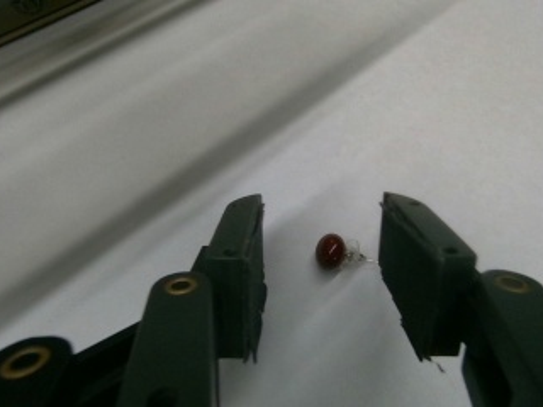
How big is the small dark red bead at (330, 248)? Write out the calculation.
Actual size ≈ 1.1 cm
Edge pixels: (330, 234), (330, 268)
Size in the image = 268 - 234 = 34 px
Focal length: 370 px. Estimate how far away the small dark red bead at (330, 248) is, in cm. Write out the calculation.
Distance from the camera = focal length · actual size / size in the image = 370 · 1.1 / 34 = 12.0 cm
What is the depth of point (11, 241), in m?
0.116
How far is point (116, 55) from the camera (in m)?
0.147
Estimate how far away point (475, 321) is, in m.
0.068
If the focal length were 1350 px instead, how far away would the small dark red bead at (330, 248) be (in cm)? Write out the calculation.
Distance from the camera = focal length · actual size / size in the image = 1350 · 1.1 / 34 = 43.7 cm
